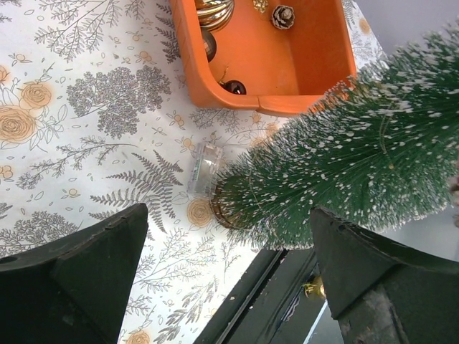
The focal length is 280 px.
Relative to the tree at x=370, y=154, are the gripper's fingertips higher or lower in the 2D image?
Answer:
Lower.
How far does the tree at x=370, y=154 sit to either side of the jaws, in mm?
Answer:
81 millimeters to the right.
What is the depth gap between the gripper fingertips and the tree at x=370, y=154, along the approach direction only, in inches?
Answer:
~1.2 inches.
